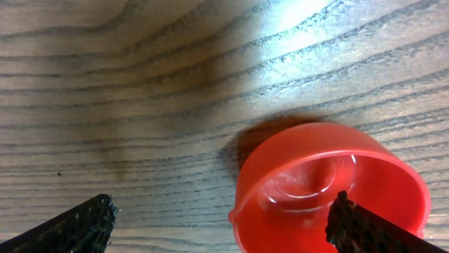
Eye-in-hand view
How much lateral travel brings the tool tip in line with the scoop at 330,186, in cm? -> From here, 5.0cm right.
What's the forward offset of the scoop at 330,186 from the fingertips along the tool axis, in cm? -> About 1.2cm, forward only.
